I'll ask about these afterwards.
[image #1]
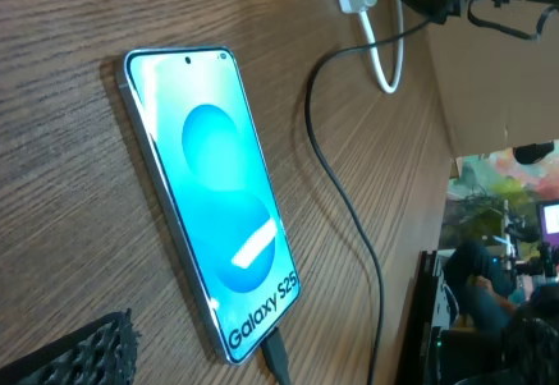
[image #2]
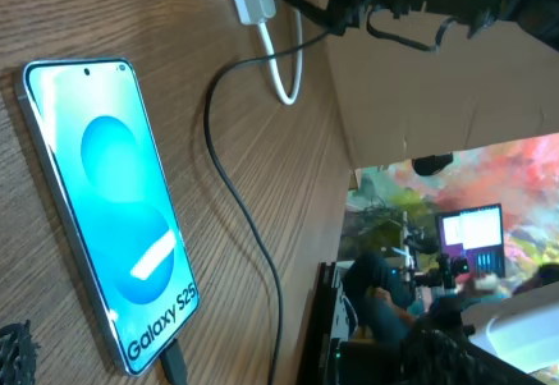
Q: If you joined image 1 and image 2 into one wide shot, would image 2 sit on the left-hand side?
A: no
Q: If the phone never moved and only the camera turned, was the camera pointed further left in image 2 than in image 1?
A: no
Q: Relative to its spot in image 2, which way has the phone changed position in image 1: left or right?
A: right
